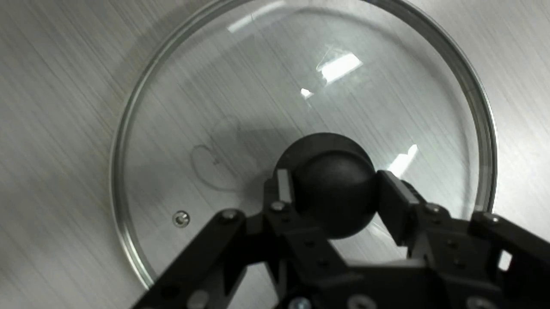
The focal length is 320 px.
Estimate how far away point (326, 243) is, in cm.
9.7
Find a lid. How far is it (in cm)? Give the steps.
Location: (272, 72)
Edges: (112, 158), (478, 80)
Size in pixels = sqrt((478 - 112)^2 + (158 - 80)^2) = 374 px
True size ≈ 25.1 cm
Distance from the camera = focal length * true size / size in pixels = 320 * 25.1 / 374 = 21.5 cm
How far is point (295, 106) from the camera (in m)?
0.22
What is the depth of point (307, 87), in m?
0.22
